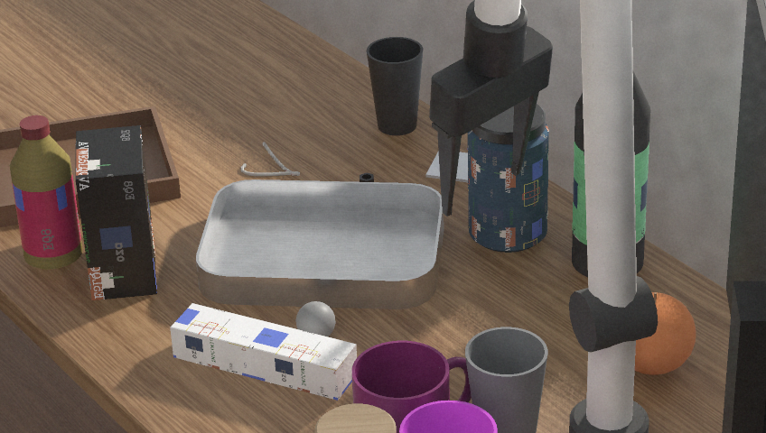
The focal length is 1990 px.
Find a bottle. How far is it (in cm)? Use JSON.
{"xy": [44, 198], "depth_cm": 208.6}
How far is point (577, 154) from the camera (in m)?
2.026
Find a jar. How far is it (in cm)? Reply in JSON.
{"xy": [503, 194], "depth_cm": 208.7}
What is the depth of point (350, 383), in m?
1.949
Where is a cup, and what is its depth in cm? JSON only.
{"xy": [396, 83], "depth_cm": 230.1}
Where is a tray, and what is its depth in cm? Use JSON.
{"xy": [322, 244], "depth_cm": 215.2}
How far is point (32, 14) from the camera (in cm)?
264.3
